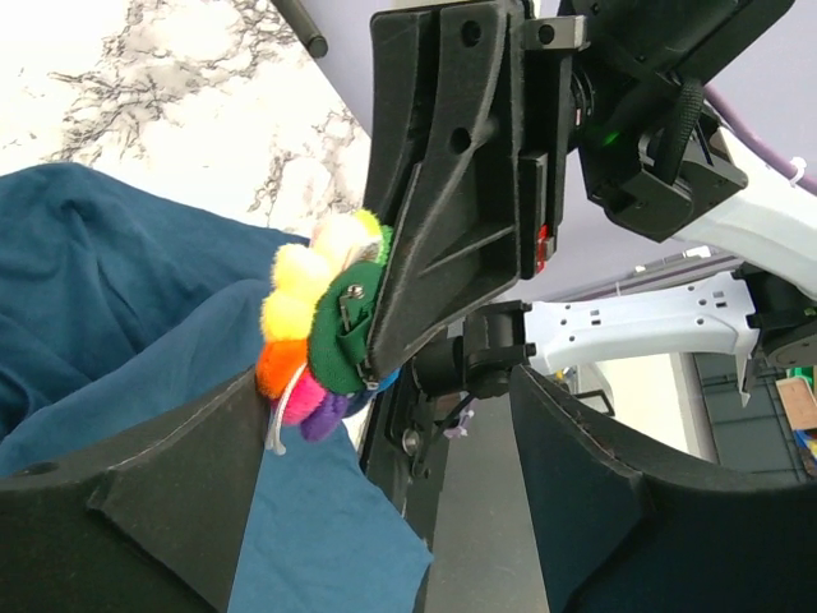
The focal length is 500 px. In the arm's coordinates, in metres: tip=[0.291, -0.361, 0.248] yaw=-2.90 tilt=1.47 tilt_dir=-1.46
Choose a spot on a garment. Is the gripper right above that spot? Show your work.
Garment: pixel (132, 290)
Going straight down, the gripper lands at: (347, 389)
Offset right in the image ≈ 0.002 m
Offset up in the image ≈ 0.116 m
Image right, in the arm's axes = (cos(yaw), sin(yaw)) = (cos(-2.90), sin(-2.90)) = (-0.971, -0.239)
Image up, in the arm's axes = (-sin(yaw), cos(yaw)) = (0.239, -0.971)
Move = offset right × image right + offset up × image up = 0.002 × (-0.971, -0.239) + 0.116 × (0.239, -0.971) = (0.026, -0.113) m
Target = tip + move = (0.291, -0.361) + (0.026, -0.113) = (0.317, -0.474) m
Distance to move = √(0.026² + (-0.113)²) = 0.116 m
Lined up (within 0.02 m)? 0.116 ≥ 0.02, so no
